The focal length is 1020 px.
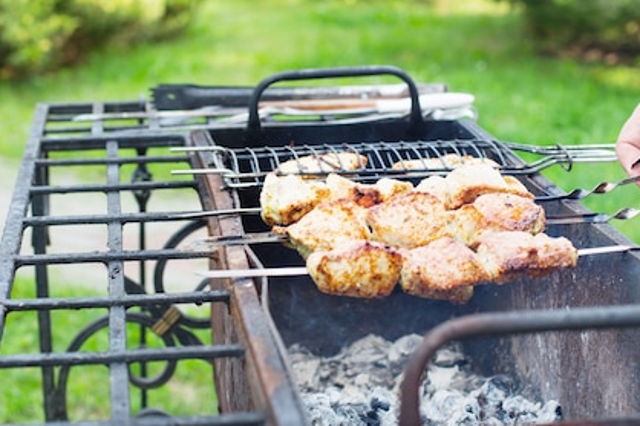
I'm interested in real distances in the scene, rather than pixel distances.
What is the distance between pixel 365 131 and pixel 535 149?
53cm

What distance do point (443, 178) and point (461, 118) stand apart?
68 centimetres

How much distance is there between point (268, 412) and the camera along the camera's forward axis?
58.0 inches

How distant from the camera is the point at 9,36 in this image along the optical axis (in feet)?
28.6

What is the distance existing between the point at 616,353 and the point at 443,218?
1.55 ft

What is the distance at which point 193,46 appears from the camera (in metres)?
10.9

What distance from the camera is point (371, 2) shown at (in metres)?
14.1

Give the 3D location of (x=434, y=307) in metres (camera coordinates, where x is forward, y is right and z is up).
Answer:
(2.88, 0.32, -0.26)

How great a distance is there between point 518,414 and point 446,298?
420 mm

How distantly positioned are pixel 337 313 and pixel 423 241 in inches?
24.4

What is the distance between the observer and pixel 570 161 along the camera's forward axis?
2.61m

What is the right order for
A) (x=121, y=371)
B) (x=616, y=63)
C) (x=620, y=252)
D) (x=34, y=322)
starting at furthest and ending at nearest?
(x=616, y=63), (x=34, y=322), (x=620, y=252), (x=121, y=371)

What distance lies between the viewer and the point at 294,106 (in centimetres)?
315

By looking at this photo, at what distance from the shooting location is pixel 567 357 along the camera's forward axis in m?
2.36

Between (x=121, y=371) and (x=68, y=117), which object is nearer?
(x=121, y=371)

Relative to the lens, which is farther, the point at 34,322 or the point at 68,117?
the point at 34,322

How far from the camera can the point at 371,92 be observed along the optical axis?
3.20 meters

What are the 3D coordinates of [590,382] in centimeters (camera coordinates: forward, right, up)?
(226, 59, -37)

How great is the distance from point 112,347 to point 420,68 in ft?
27.1

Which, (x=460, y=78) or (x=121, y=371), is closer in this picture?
(x=121, y=371)

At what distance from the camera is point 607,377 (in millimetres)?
2190

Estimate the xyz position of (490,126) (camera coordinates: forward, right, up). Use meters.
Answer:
(7.51, 1.25, 0.63)

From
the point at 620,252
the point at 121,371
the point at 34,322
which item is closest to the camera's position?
the point at 121,371
